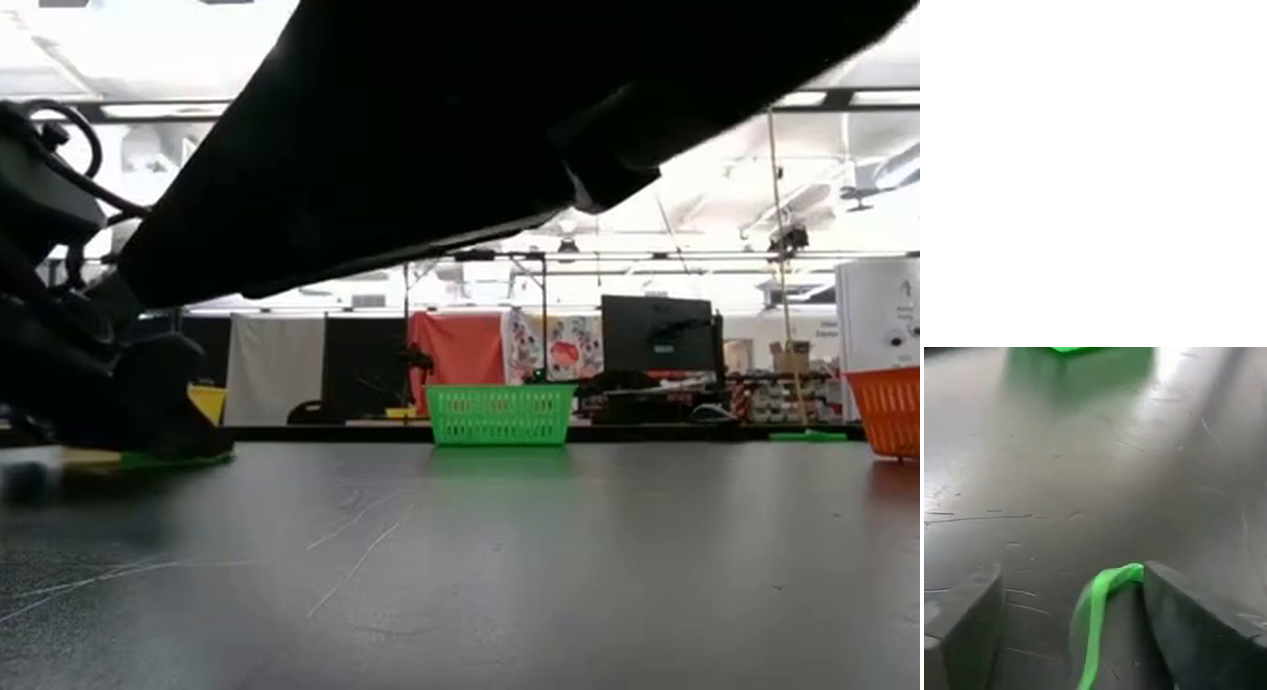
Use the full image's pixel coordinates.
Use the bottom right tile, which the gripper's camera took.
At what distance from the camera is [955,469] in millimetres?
140

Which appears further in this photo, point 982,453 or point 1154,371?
point 1154,371

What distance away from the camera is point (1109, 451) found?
0.16 metres

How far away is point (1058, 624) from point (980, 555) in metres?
0.04

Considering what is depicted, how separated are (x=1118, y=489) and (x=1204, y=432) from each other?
0.237 feet

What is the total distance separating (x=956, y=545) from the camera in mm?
110

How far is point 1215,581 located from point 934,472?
127mm

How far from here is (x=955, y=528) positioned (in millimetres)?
116

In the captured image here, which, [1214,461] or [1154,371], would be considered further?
[1154,371]

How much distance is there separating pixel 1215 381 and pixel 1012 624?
0.21 meters

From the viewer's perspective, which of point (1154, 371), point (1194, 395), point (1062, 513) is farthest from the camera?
point (1154, 371)

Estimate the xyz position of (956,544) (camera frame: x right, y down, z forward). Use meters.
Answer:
(-0.052, 0.010, 0.111)

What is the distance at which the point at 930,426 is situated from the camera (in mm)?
163

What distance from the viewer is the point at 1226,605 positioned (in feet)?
0.26

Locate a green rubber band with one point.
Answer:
[1100, 613]

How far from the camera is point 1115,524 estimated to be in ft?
0.42

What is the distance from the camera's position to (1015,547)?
0.11 m

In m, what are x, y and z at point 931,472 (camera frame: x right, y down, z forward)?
(-0.078, -0.022, 0.136)
